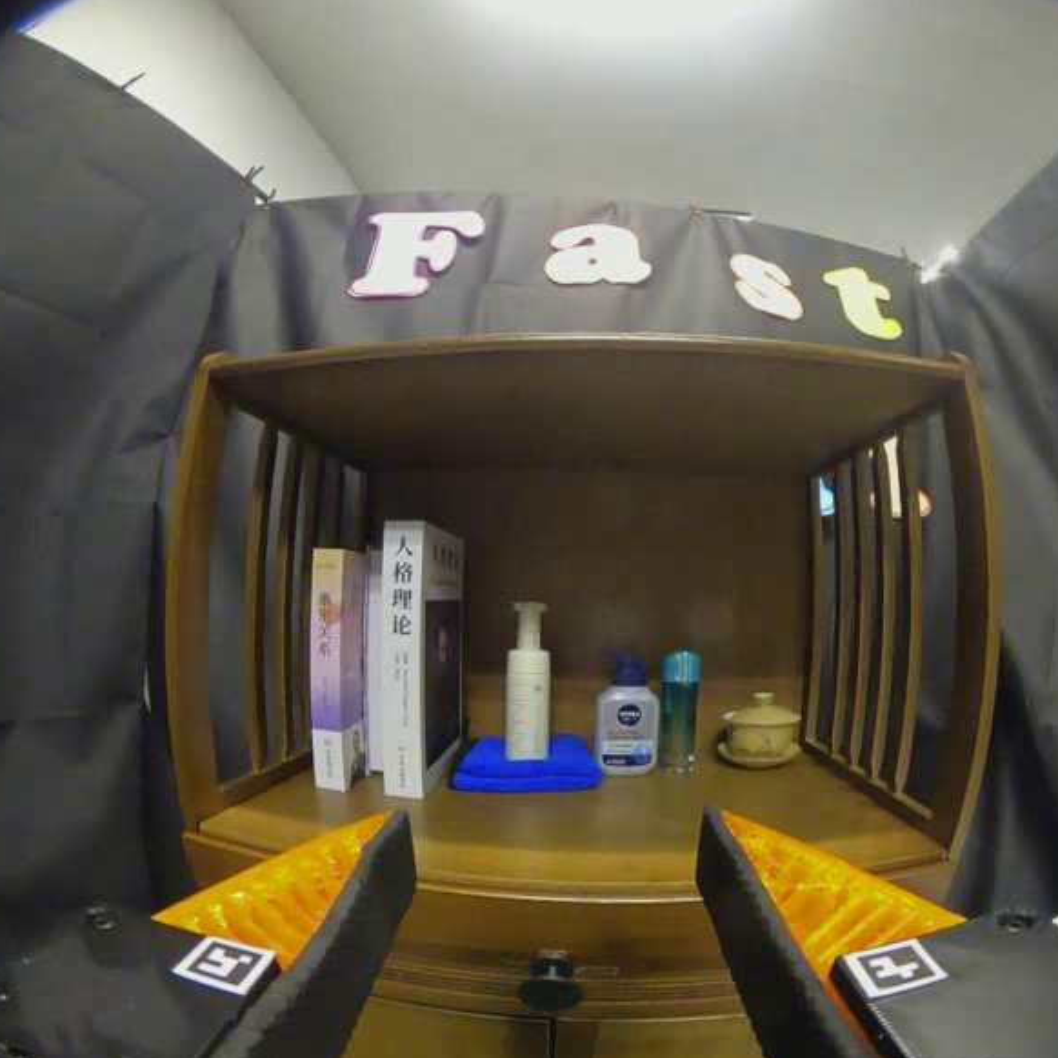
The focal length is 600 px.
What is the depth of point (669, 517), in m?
0.755
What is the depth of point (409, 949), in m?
0.337
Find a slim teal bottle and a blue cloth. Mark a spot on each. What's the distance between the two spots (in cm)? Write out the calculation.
Slim teal bottle: pixel (682, 671), depth ≈ 64.2 cm
Blue cloth: pixel (569, 771), depth ≈ 55.9 cm
Gap in the image plane ≈ 15.9 cm
Depth gap = 64.2 - 55.9 = 8.3 cm
Distance = √(gap in the image plane² + depth gap²) = √(15.9² + 8.3²) = 17.9 cm
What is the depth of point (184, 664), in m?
0.375
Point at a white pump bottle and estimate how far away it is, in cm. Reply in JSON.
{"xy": [529, 662], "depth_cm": 61.1}
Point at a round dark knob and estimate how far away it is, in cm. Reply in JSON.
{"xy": [553, 993], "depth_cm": 31.4}
